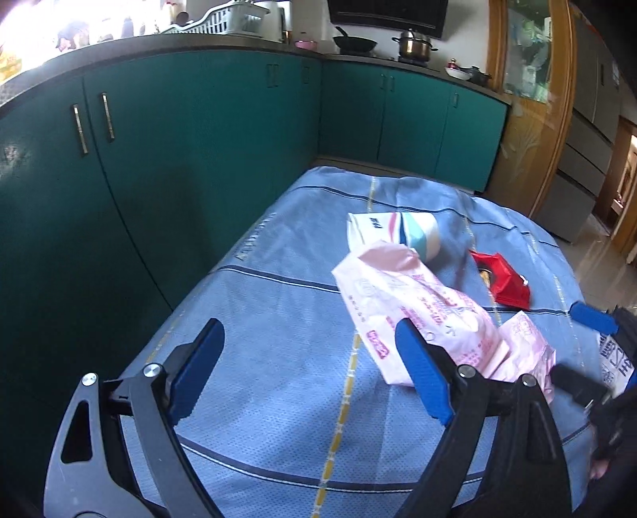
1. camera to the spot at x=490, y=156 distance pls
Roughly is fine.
Roughly 1.2 m from the viewpoint.
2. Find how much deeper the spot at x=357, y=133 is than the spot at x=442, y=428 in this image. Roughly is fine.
It's 1.4 m farther away.
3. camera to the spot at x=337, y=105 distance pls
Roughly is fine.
1.4 m.
